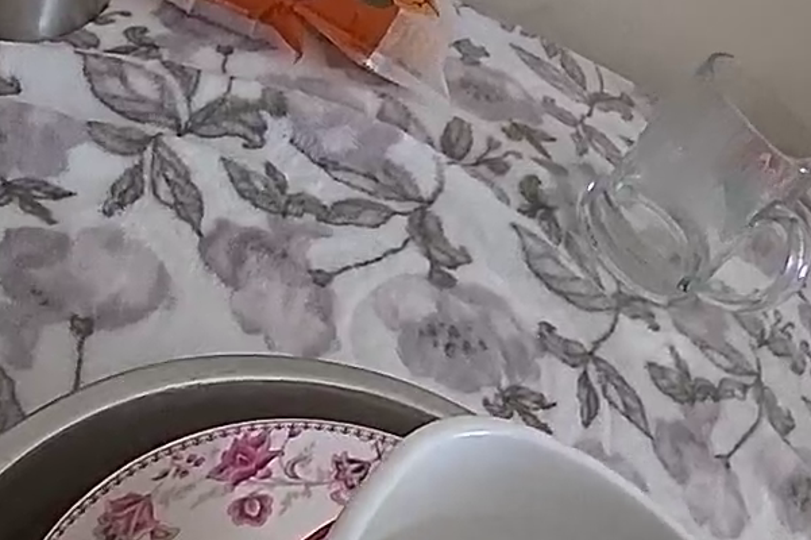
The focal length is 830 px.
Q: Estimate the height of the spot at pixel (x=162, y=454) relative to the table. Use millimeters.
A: approx. 53 millimetres
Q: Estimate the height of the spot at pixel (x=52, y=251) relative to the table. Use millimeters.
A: approx. 0 millimetres
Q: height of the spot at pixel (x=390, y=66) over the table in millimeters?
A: approx. 17 millimetres
